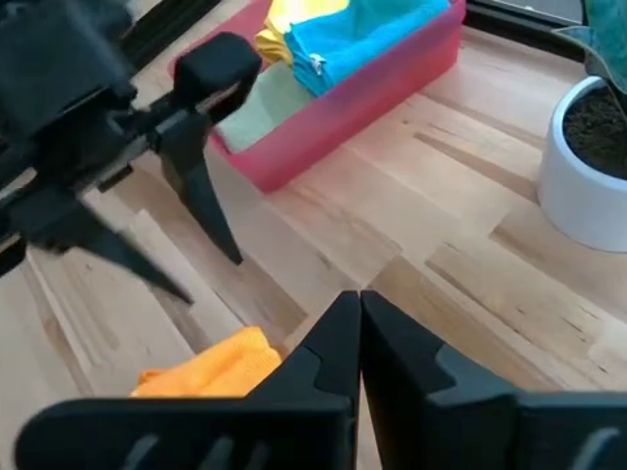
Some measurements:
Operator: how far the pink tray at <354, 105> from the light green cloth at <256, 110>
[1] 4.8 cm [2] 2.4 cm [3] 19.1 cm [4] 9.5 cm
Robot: 4
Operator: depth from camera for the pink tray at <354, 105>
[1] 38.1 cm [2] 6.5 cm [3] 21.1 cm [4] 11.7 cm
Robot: 1
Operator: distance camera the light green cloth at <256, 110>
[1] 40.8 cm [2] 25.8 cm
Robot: 1
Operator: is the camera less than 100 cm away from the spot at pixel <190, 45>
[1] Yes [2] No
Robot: 1
